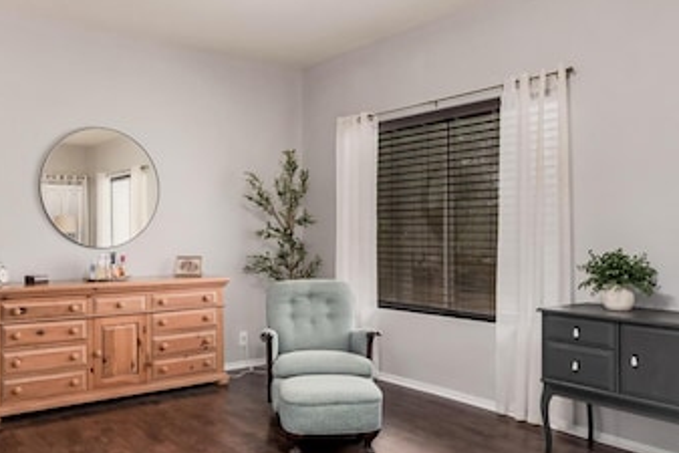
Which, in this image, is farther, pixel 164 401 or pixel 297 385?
pixel 164 401

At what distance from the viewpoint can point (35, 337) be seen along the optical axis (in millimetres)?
3873

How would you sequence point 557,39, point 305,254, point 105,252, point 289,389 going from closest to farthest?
1. point 289,389
2. point 557,39
3. point 105,252
4. point 305,254

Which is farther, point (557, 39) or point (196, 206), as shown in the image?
point (196, 206)

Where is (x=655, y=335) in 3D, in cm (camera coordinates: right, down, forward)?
(144, 50, 303)

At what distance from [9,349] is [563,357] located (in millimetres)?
3299

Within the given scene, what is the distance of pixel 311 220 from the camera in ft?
18.9

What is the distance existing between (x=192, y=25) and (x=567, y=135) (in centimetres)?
274

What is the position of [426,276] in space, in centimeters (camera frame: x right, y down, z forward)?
(65, 39, 489)

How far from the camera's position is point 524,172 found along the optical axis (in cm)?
404

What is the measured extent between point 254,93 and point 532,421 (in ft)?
11.5

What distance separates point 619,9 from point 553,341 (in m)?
1.90

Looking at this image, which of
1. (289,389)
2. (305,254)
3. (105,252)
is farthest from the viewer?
(305,254)

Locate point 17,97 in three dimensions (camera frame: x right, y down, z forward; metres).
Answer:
(-2.32, -0.92, 4.24)

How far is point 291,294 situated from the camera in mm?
4090

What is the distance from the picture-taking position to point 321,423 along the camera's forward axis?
3.31 m

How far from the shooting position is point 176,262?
16.2 feet

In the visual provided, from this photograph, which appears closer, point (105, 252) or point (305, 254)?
point (105, 252)

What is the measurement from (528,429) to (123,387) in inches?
106

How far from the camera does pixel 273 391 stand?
3755mm

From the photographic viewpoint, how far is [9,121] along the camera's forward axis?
420cm

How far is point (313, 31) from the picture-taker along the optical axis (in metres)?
4.82

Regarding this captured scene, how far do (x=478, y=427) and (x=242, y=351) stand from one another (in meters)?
2.29
